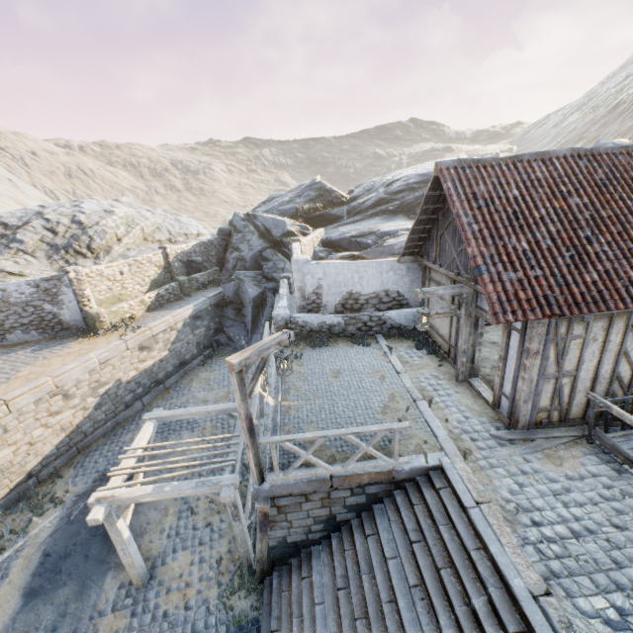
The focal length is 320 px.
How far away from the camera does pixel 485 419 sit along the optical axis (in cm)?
789

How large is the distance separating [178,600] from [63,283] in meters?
14.3

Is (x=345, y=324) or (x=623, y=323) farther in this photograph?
(x=345, y=324)

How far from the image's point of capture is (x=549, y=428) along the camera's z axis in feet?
24.0

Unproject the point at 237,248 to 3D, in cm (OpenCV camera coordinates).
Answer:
(-524, -452, 2109)

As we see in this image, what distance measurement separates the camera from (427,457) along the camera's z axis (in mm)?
6973

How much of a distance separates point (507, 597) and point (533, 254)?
615 cm

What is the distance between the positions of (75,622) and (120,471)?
3.55 metres

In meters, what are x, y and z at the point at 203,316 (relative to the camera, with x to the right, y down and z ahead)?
(-6.87, 0.03, 19.19)

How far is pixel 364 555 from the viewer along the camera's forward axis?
658 centimetres

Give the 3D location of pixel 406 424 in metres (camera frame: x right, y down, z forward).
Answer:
(1.80, 2.17, 6.35)

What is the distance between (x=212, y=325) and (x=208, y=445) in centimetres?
1271

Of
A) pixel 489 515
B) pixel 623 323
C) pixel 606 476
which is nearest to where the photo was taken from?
pixel 489 515

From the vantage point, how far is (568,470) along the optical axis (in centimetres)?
638

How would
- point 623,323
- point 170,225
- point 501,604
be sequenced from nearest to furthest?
1. point 501,604
2. point 623,323
3. point 170,225

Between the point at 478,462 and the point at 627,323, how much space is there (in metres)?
4.22

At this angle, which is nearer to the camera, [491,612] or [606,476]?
[491,612]

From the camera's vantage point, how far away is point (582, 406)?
23.9 ft

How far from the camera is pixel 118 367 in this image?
14172 mm

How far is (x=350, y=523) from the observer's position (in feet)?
24.2

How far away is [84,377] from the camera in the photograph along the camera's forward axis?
42.1 feet

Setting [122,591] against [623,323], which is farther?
[122,591]

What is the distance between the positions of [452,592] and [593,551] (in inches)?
91.1
